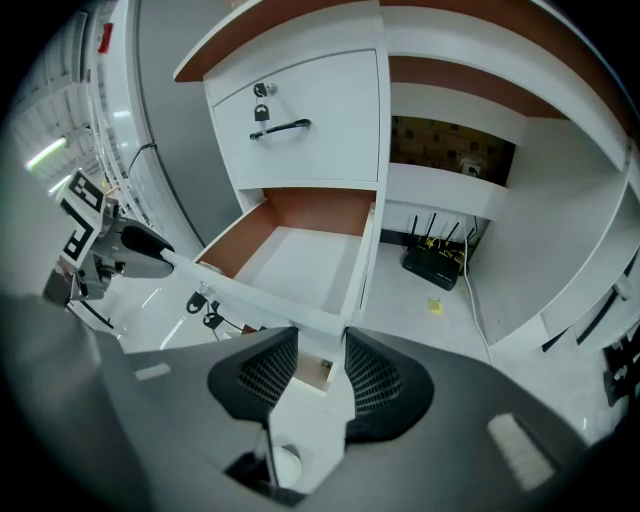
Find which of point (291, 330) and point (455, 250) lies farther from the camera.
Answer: Point (455, 250) is farther.
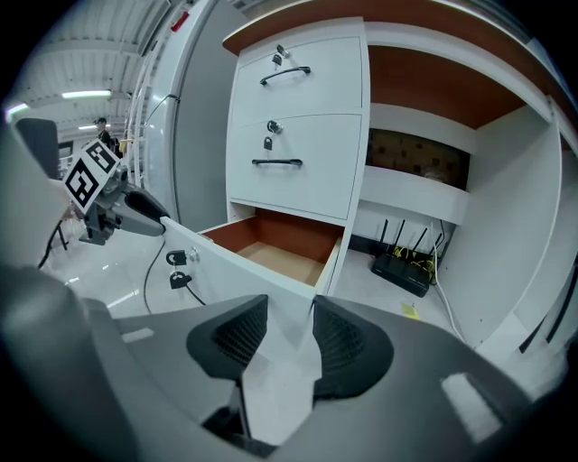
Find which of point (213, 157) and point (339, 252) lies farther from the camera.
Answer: Point (213, 157) is farther.
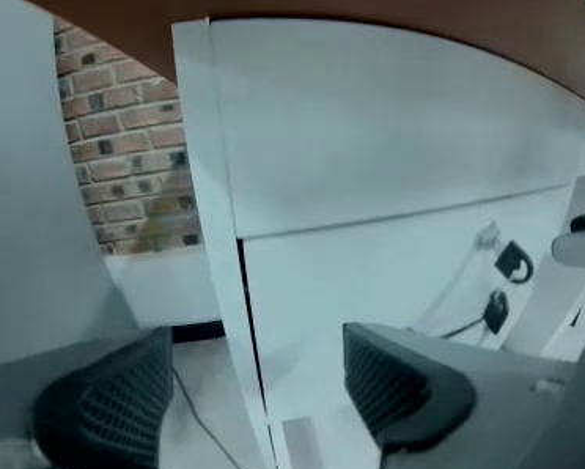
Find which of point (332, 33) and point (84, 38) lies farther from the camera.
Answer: Point (84, 38) is farther.
